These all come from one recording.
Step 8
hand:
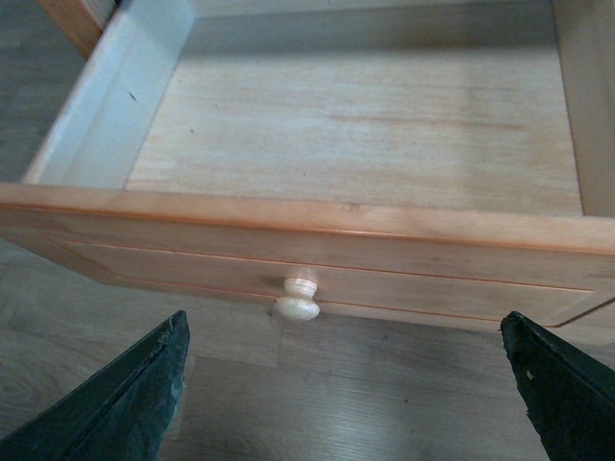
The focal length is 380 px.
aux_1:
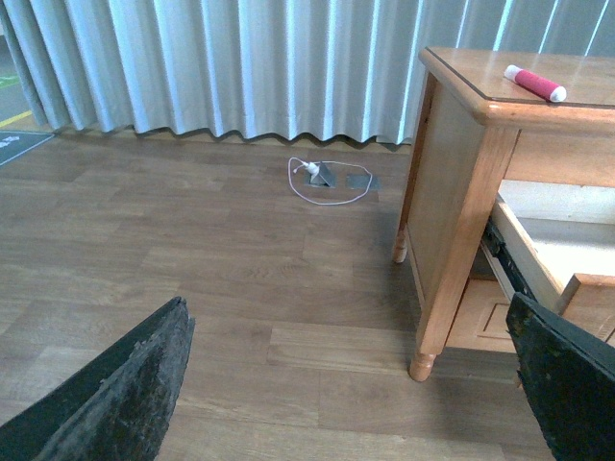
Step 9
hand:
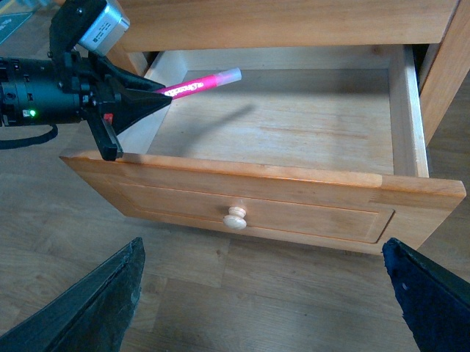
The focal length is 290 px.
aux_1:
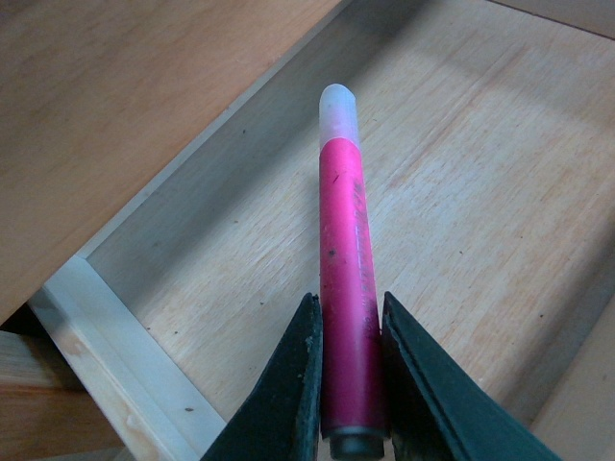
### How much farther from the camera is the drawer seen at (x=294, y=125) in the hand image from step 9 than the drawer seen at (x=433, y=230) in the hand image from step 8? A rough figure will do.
27 cm.

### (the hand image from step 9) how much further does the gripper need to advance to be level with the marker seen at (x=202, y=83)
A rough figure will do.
26 cm.

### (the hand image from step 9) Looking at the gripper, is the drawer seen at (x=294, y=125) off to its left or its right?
Right.

